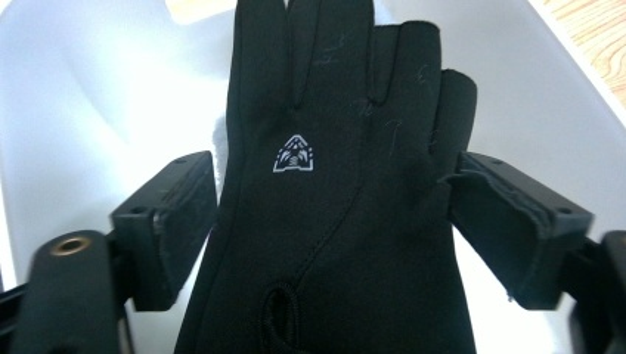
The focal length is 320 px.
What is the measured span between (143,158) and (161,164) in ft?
0.038

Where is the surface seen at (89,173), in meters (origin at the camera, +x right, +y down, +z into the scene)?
(-0.132, -0.002, 0.187)

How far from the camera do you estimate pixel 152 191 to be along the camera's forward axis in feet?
0.246

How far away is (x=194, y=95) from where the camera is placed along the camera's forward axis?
0.206 meters

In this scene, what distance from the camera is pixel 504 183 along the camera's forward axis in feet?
0.267

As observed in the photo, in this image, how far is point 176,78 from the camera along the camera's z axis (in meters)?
0.199

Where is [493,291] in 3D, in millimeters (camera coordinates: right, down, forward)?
(109, 69, 191)

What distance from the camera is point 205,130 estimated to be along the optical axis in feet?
0.674

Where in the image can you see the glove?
[332,221]

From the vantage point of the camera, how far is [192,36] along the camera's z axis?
187 millimetres

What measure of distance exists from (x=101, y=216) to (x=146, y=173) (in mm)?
35

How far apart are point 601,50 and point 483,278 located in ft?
0.668

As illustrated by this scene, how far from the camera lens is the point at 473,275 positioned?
0.632ft

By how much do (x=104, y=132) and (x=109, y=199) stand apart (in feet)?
0.135

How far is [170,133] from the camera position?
0.665 ft
